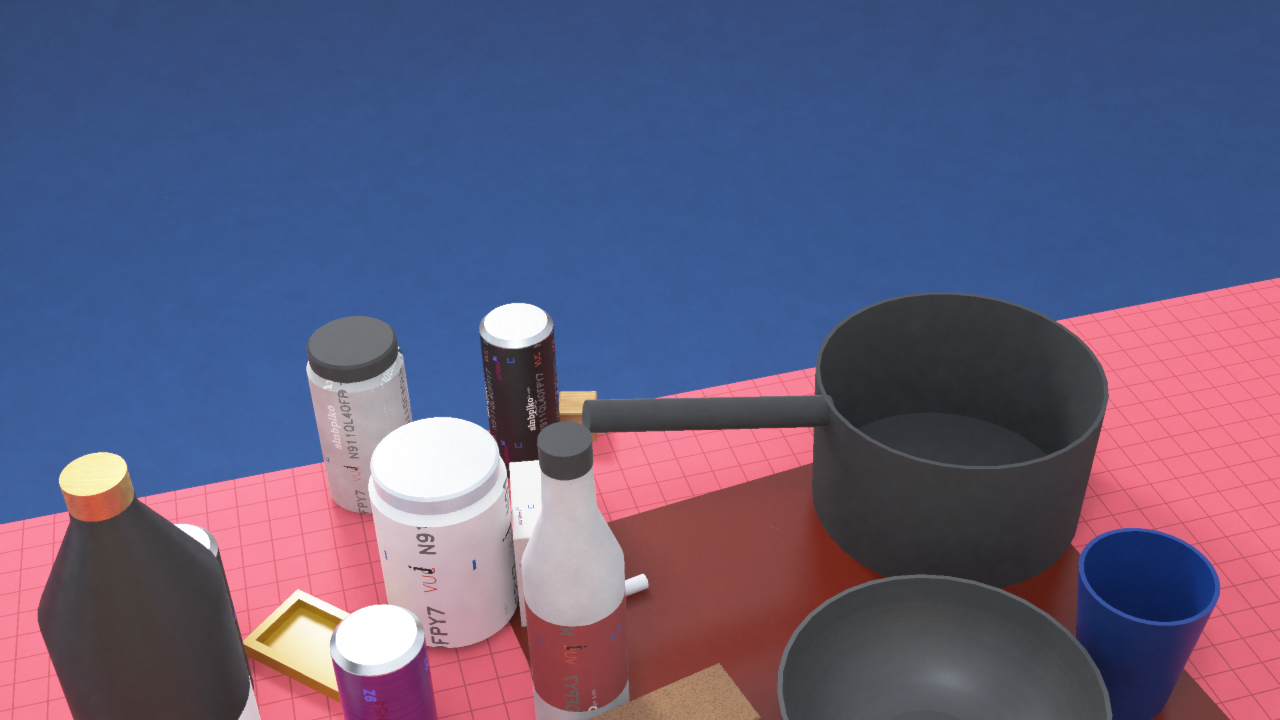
Operator: In this picture, how far from the camera is the pot at pixel column 936, row 409? I need it in centimeters. Number only.
Robot: 120.1
Operator: Is distance camera to the jar at pixel column 445, row 529 smaller than 50 cm?
Robot: No.
Operator: Tell me: the can at pixel column 519, row 378 or the bottle at pixel column 574, row 587, which is nearer the camera?
Robot: bottle
Operator: Please tell me the depth of the point at column 627, row 204 as seen from the camera. I need it in centimeters. Number only.
Robot: 300.8
